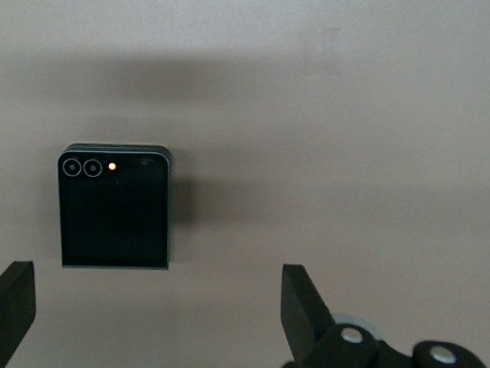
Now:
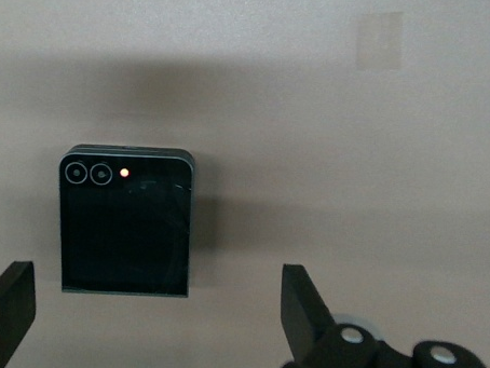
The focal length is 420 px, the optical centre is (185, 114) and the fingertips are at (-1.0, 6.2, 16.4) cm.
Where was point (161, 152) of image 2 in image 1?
[142, 148]
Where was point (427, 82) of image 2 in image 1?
[363, 86]
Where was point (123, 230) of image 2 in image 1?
[112, 214]
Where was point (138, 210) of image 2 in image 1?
[125, 198]
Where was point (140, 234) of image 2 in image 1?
[127, 218]
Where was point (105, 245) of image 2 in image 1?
[97, 227]
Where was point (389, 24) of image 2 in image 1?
[329, 38]
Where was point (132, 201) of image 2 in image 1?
[120, 190]
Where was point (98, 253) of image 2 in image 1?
[92, 233]
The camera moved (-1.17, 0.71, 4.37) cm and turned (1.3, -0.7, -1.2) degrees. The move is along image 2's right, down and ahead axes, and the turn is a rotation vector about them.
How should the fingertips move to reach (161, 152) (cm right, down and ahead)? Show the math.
In image 1: (142, 148)
Lens distortion: small
With the camera's turn undone = (142, 148) rotated by (-1.3, 0.7, 1.2) degrees = (146, 157)
Parallax in x = 146 − 161 = -15 px
Pixels from centre = 146 − 185 = -39 px
Depth = (focal length × move right − pixels from centre × move ahead) ÷ parallax = (420 × (-1.17) − (-39) × 4.37) ÷ (-15) = (-491.4 − (-170.43)) ÷ (-15) = -320.97 ÷ (-15) = 21.4 cm
Right of the camera = (x − centre x) × depth ÷ focal length = (161 − 185) × 21.4 ÷ 420 = -1.2 cm
Down from the camera = (y − centre y) × depth ÷ focal length = (152 − 114) × 21.4 ÷ 420 = 1.9 cm
From the fingertips = (right, down, depth) − fingertips = (-1.2, 1.9, 21.4) − (-1.0, 6.2, 16.4) = (-0.2, -4.3, 5.0) cm
Would closing now pinch that exact spot? no
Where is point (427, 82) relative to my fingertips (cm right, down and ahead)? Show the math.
In image 1: (363, 86)
Lens distortion: small
With the camera's turn undone = (363, 86) rotated by (-1.3, 0.7, 1.2) degrees = (369, 99)
Parallax in x = 369 − 427 = -58 px
Pixels from centre = 369 − 185 = 184 px
Depth = (focal length × move right − pixels from centre × move ahead) ÷ parallax = (420 × (-1.17) − 184 × 4.37) ÷ (-58) = (-491.4 − 804.08) ÷ (-58) = -1295.48 ÷ (-58) = 22.3 cm
Right of the camera ≈ 13.0 cm
Down from the camera ≈ -1.7 cm
From the fingertips = (right, down, depth) − fingertips = (13.0, -1.7, 22.3) − (-1.0, 6.2, 16.4) = (14.0, -7.9, 5.9) cm
Would closing now pinch that exact spot? no
